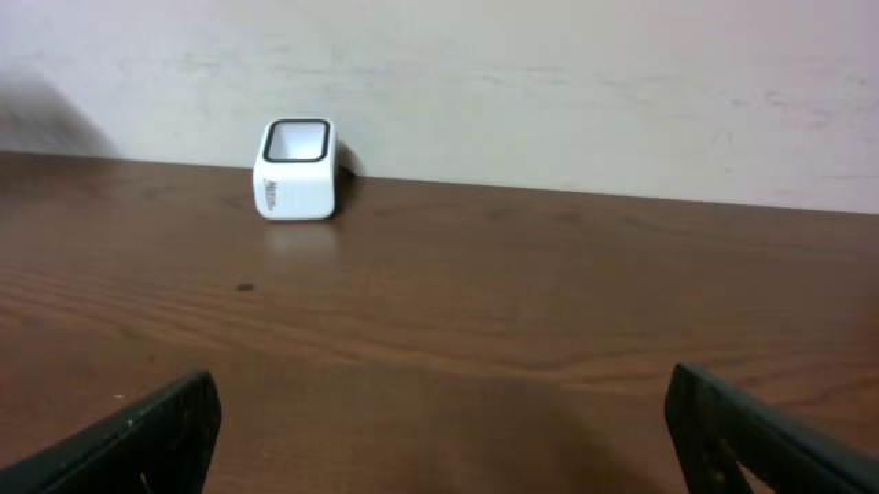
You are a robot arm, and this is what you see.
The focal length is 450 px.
Quick sanity check: is the white barcode scanner closer than 8 inches to the end effector tips? Write 1 for yes and 0 for no.
0
